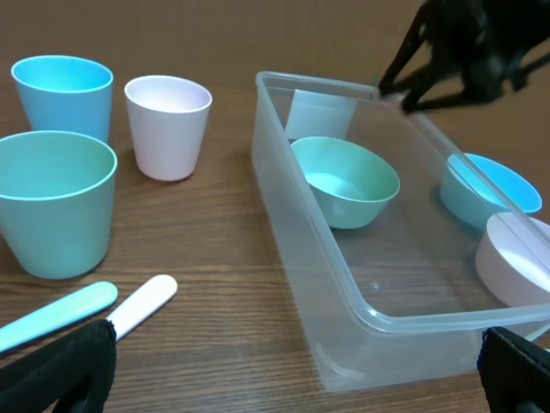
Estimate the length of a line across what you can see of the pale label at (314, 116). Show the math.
Actual span ≈ 7.9 cm
Endpoints: (288, 113), (350, 122)
Span in the image = √((350 - 288)² + (122 - 113)²) = 63 px
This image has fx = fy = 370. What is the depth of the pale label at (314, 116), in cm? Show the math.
Depth = focal length · actual span / span in the image = 370 · 7.9 / 63 = 46.4 cm
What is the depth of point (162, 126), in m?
0.322
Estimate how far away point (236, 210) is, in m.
0.367
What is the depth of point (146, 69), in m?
0.554
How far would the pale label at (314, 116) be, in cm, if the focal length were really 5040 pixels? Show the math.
Depth = focal length · actual span / span in the image = 5040 · 7.9 / 63 = 632.0 cm
